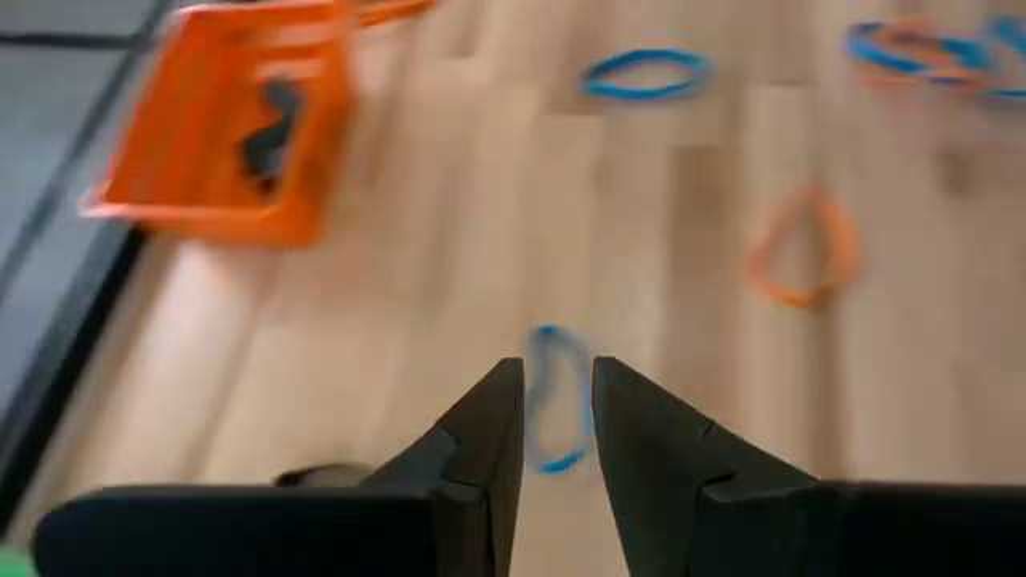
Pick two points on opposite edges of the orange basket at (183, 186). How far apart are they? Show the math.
True size ≈ 11.4 cm
Edges: (142, 94), (340, 135)
Size in the image = √((340 − 142)² + (135 − 94)²) = 202 px
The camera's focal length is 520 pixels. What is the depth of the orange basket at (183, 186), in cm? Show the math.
Distance from the camera = focal length × true size ÷ size in the image = 520 × 11.4 ÷ 202 = 29.3 cm
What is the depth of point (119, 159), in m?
0.286
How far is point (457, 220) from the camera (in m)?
0.307
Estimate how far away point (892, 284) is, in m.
0.260
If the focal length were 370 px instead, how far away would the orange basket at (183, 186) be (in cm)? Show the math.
Distance from the camera = focal length × true size ÷ size in the image = 370 × 11.4 ÷ 202 = 20.9 cm
